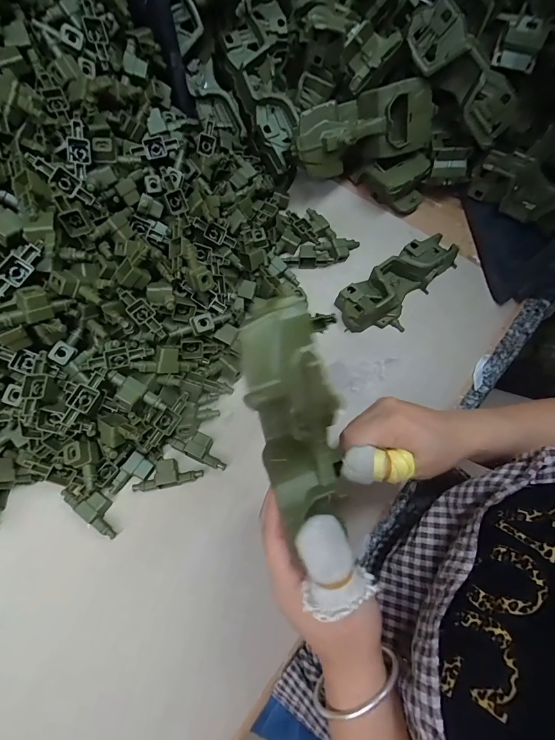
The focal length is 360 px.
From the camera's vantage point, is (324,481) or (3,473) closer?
(324,481)

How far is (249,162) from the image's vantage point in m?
0.52

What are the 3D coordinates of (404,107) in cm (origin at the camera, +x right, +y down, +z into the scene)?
(15.4, -31.8, 44.2)

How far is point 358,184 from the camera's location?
54.2cm

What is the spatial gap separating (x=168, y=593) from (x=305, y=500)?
27.2cm

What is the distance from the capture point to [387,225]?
1.695ft

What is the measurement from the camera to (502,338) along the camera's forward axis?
1.517 feet

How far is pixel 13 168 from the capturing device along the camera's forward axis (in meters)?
0.33

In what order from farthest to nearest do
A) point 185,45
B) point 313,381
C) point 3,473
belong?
point 185,45
point 3,473
point 313,381

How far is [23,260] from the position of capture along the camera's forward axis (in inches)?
12.40

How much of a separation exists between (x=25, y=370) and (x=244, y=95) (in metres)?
0.43

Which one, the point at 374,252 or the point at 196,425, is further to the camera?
the point at 374,252

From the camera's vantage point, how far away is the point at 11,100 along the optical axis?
31.9 centimetres

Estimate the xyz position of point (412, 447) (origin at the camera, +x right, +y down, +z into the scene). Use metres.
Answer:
(0.105, 0.060, 0.282)

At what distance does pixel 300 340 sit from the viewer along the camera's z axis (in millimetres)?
191

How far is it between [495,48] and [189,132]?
38.6 cm

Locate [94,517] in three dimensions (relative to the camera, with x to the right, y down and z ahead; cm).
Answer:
(-17.1, 13.8, 34.1)

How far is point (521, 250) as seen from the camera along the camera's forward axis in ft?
1.56

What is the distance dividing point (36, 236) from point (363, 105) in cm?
41.3

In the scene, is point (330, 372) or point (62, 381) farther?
point (330, 372)

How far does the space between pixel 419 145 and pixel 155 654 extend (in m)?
0.66

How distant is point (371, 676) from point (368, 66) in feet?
1.96

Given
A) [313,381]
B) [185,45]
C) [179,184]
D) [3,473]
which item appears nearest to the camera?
[313,381]
